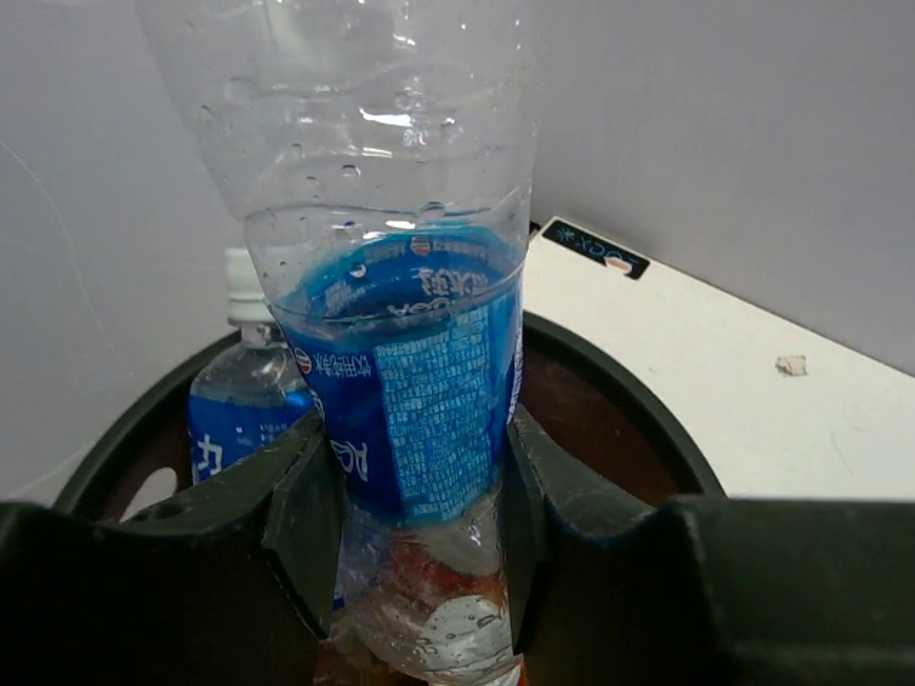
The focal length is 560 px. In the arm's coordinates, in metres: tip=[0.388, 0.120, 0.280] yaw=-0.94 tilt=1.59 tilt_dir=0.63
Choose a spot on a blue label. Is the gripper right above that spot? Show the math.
Blue label: at (226, 432)
Where the gripper would land: (424, 647)
Error right in the picture ≈ -0.058 m
Error up in the picture ≈ 0.002 m
Picture right, in the arm's axes = (cos(yaw), sin(yaw)) = (cos(-0.94), sin(-0.94)) = (0.590, -0.808)
Picture up, in the arm's axes = (-sin(yaw), cos(yaw)) = (0.808, 0.590)
Move = error right × picture right + error up × picture up = -0.058 × (0.590, -0.808) + 0.002 × (0.808, 0.590) = (-0.033, 0.048) m
New position = tip + move = (0.388, 0.120) + (-0.033, 0.048) = (0.355, 0.168) m
Length of the move = √((-0.033)² + 0.048²) = 0.058 m
Lined up (within 0.02 m)? 0.058 ≥ 0.02, so no
